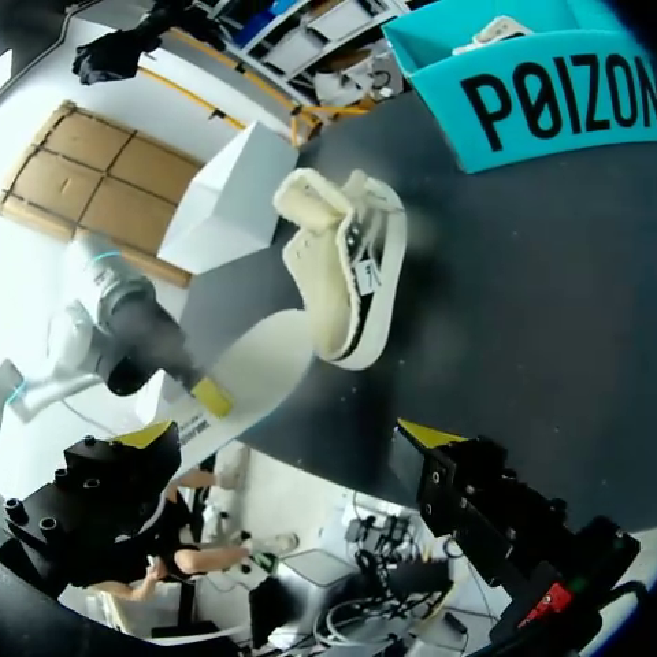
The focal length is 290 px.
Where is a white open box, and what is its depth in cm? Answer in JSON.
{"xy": [225, 205], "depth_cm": 50.6}
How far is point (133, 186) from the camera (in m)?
1.34
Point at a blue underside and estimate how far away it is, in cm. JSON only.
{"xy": [260, 359], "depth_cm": 30.3}
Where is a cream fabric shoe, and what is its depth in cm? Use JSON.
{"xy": [348, 267], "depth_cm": 27.2}
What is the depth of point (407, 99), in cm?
40.4
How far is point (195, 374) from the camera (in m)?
0.28
